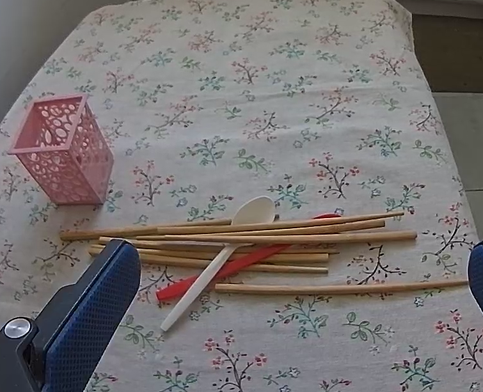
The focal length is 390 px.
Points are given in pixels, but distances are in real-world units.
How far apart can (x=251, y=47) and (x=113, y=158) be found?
0.268 metres

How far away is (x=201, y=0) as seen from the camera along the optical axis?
2.170 feet

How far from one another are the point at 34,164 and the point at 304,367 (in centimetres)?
32.4

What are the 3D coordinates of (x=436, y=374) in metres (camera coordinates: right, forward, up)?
(0.158, 0.286, -0.162)

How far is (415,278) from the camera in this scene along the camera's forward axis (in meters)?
0.338

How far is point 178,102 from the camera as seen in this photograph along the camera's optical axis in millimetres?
517

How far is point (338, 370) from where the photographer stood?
1.004ft

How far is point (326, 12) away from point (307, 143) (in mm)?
296

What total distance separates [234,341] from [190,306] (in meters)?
0.053

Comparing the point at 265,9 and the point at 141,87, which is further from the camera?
the point at 265,9

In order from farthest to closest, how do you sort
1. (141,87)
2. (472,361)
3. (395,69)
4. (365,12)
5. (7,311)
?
(365,12) → (141,87) → (395,69) → (7,311) → (472,361)

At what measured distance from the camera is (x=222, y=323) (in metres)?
0.344

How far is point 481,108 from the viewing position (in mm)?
853

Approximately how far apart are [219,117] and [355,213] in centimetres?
21.1

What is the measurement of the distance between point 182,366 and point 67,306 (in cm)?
26.8

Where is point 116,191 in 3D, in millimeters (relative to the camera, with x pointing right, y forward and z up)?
(-144, 438, 1)

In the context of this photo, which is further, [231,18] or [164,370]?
[231,18]

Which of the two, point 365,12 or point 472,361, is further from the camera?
point 365,12

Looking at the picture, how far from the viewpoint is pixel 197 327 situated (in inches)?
13.56

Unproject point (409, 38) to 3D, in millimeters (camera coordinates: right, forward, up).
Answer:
(277, 572, 259)

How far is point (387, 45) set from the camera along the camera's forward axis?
52.9 centimetres

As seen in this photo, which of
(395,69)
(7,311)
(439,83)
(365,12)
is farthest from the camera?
(439,83)

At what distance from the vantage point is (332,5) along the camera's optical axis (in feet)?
1.975
